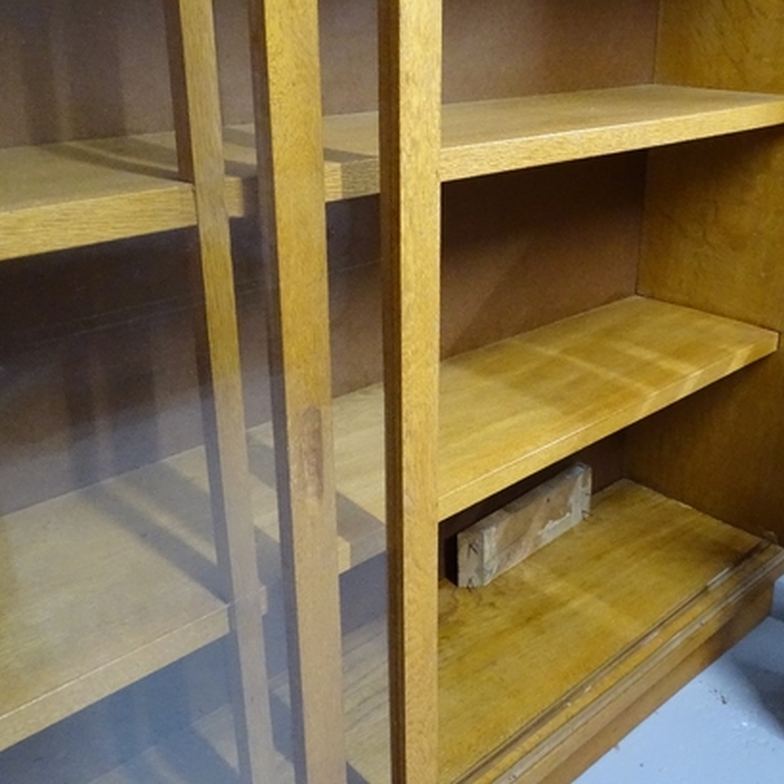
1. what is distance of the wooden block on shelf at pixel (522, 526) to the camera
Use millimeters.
1444
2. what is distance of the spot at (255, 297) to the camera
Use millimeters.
975
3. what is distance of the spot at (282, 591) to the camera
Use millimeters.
1026
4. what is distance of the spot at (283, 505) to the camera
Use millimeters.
1004
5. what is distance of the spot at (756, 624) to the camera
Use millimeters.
1480
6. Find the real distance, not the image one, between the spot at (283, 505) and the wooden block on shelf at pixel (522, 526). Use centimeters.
49.0
